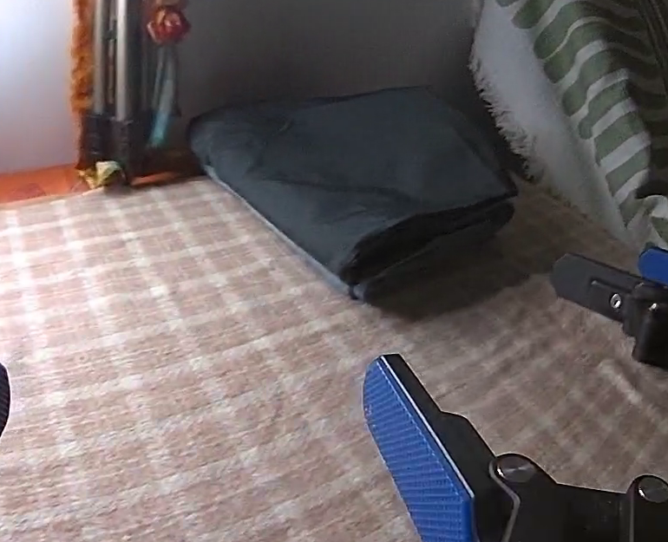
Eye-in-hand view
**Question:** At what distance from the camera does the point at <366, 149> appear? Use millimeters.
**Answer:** 481 millimetres.

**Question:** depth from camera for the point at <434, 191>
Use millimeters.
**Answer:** 433 millimetres.

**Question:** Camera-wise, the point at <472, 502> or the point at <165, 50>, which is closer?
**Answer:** The point at <472, 502>.

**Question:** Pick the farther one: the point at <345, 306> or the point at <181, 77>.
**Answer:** The point at <181, 77>.

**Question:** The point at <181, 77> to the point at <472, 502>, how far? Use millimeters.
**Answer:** 548 millimetres.

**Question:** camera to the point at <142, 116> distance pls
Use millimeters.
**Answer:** 461 millimetres.

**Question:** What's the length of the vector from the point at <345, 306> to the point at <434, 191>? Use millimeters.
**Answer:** 122 millimetres.

